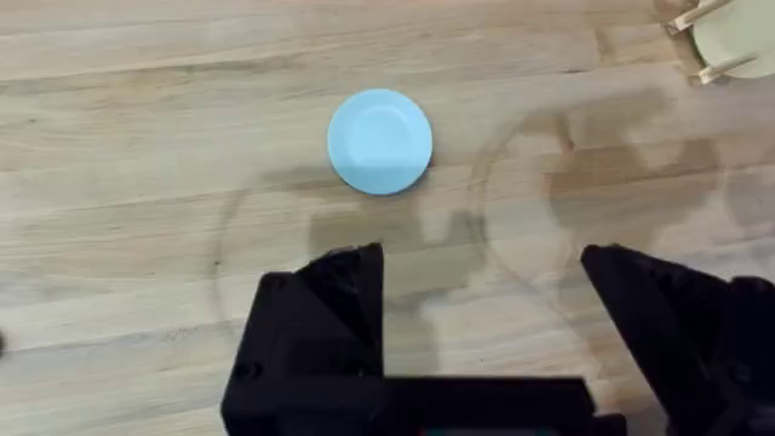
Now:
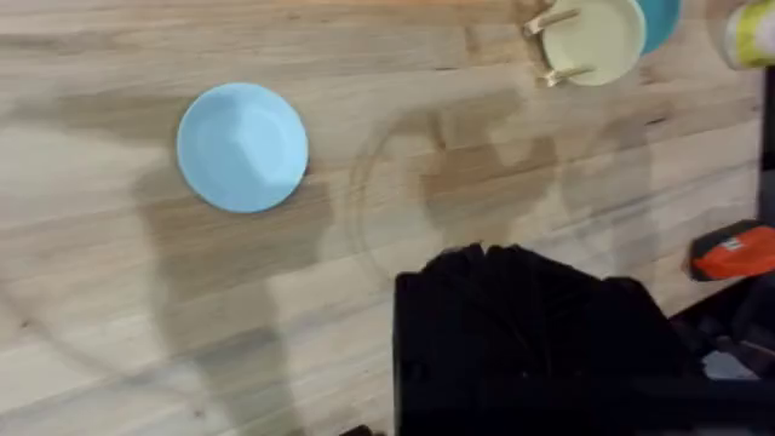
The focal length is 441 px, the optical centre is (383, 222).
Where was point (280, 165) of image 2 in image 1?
[407, 157]
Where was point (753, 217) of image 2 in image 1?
out of view
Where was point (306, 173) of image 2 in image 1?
[430, 165]
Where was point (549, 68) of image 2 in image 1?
[703, 65]
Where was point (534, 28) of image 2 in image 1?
[681, 24]
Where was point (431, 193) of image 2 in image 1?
[557, 191]
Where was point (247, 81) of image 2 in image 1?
[385, 88]
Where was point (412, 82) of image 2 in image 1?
[537, 85]
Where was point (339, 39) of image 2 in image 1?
[466, 50]
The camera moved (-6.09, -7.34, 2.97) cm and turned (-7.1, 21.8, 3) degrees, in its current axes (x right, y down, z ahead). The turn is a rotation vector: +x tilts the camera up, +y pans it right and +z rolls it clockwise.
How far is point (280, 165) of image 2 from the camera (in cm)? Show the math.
Match in image 1: (407, 157)
Lens distortion: small
Corrected for the turn = (407, 157) rotated by (7.1, -21.8, -3) degrees = (227, 97)
Disparity in y = 97 - 165 = -68 px
Pixels from centre = 97 - 222 = -125 px
Depth = (focal length * move down - pixels from centre * move ahead) / disparity = (441 * (-7.34) - (-125) * 2.97) / (-68) = (-3236.94 - (-371.25)) / (-68) = -2865.69 / (-68) = 42.1 cm
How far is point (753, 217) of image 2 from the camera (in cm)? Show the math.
Match in image 1: out of view, so can't triangulate
Depth ≈ 87.9 cm
